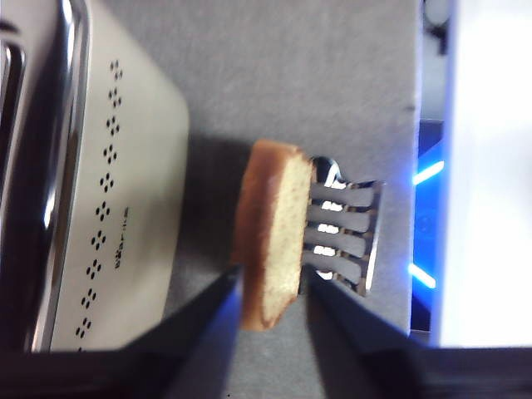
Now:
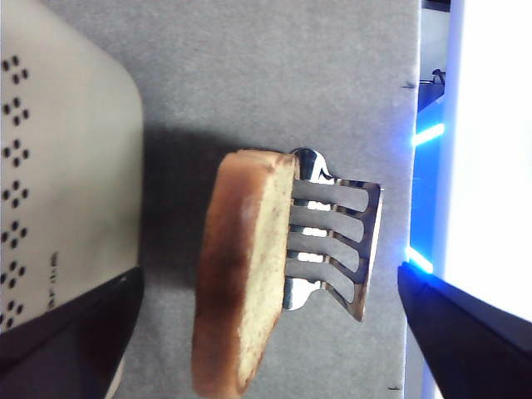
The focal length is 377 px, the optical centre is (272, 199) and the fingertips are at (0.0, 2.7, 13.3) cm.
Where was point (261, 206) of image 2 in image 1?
[283, 178]
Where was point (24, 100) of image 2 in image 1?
[117, 118]
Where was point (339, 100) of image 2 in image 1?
[351, 118]
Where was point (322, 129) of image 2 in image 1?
[336, 141]
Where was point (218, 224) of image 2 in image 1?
[251, 184]
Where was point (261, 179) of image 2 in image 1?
[284, 158]
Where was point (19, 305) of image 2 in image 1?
[99, 264]
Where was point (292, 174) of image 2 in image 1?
[309, 175]
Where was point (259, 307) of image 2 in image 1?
[280, 273]
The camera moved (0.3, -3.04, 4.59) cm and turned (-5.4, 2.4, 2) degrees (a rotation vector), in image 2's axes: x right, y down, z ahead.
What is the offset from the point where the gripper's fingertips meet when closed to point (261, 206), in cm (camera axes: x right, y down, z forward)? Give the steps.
Match in image 1: (283, 178)
Lens distortion: small
With the camera's turn undone = (283, 178) rotated by (5.4, -2.4, -2) degrees = (266, 142)
Disparity in y = 142 - 206 = -64 px
Pixels from centre = 142 - 199 = -57 px
Depth = (focal length * move down - pixels from centre * move ahead) / disparity = (377 * (-3.04) - (-57) * 4.59) / (-64) = (-1146.08 - (-261.63)) / (-64) = -884.45 / (-64) = 13.8 cm
Right of the camera = (x - centre x) * depth / focal length = (261 - 272) * 13.8 / 377 = -0.4 cm
Down from the camera = (y - centre y) * depth / focal length = (206 - 199) * 13.8 / 377 = 0.3 cm
Offset = (right, down, depth) - fingertips = (-0.4, 0.3, 13.8) - (0.0, 2.7, 13.3) = (-0.4, -2.4, 0.5) cm
Between the fingers? no
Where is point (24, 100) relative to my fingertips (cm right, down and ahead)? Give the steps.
Match in image 1: (117, 118)
Lens distortion: small
With the camera's turn undone = (117, 118) rotated by (5.4, -2.4, -2) degrees = (91, 84)
Disparity in x = 91 - 24 = 67 px
Pixels from centre = 91 - 272 = -181 px
Depth = (focal length * move right - pixels from centre * move ahead) / disparity = (377 * 0.3 - (-181) * 4.59) / 67 = (113.1 - (-830.79)) / 67 = 943.89 / 67 = 14.1 cm
Right of the camera = (x - centre x) * depth / focal length = (24 - 272) * 14.1 / 377 = -9.3 cm
Down from the camera = (y - centre y) * depth / focal length = (100 - 199) * 14.1 / 377 = -3.7 cm
Offset = (right, down, depth) - fingertips = (-9.3, -3.7, 14.1) - (0.0, 2.7, 13.3) = (-9.3, -6.4, 0.8) cm
Between the fingers? no
